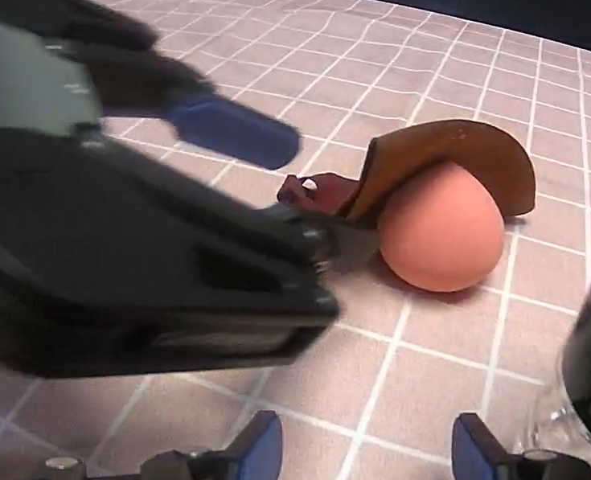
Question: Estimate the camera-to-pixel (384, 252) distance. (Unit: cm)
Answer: Around 23.6 centimetres

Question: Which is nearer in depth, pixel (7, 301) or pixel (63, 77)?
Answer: Pixel (7, 301)

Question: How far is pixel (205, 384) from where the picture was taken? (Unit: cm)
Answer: Around 20.7 centimetres

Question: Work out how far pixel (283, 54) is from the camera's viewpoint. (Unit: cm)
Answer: Around 46.6 centimetres

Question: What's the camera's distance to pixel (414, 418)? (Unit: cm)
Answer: Around 19.7 centimetres

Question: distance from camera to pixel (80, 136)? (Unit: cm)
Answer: Around 11.1 centimetres

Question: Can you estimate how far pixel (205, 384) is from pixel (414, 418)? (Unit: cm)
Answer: Around 7.4 centimetres

